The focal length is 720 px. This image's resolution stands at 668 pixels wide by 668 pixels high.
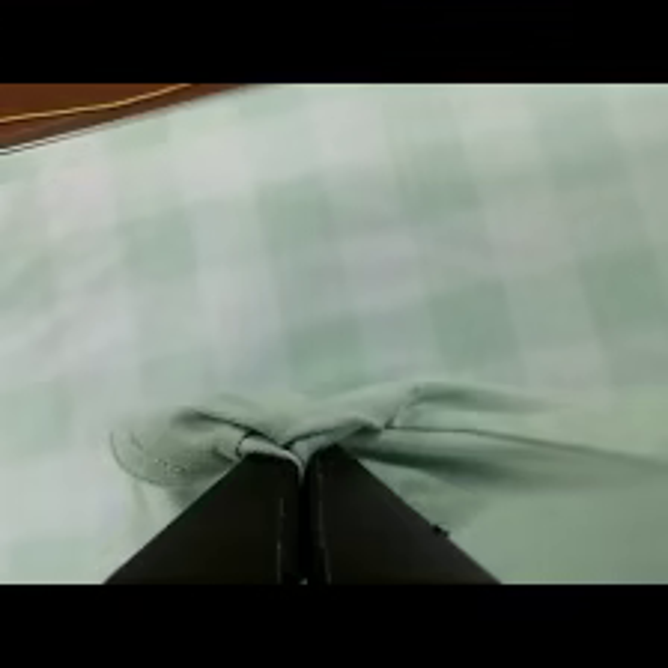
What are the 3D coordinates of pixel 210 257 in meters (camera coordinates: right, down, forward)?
(-0.054, -0.047, 0.382)

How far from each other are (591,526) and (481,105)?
22.4 cm

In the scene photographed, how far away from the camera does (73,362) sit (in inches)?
14.91

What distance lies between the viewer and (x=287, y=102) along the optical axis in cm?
39.7

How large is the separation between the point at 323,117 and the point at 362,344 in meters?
0.129

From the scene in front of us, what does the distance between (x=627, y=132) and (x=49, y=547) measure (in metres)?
0.368

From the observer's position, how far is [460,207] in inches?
14.85

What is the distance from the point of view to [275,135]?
1.293 ft

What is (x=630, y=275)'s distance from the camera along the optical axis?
0.367m

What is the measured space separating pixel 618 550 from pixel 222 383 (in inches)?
8.13

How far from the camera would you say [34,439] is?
0.374 m

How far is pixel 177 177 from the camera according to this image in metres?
0.393

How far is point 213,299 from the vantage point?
37.8cm

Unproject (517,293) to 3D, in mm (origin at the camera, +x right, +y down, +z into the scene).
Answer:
(106, -27, 368)

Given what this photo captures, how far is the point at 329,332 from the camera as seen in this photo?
37.1 cm

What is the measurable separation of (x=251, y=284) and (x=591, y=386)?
17.9cm

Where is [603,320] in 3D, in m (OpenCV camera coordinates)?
(0.149, -0.013, 0.365)

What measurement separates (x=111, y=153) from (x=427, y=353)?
0.206 metres
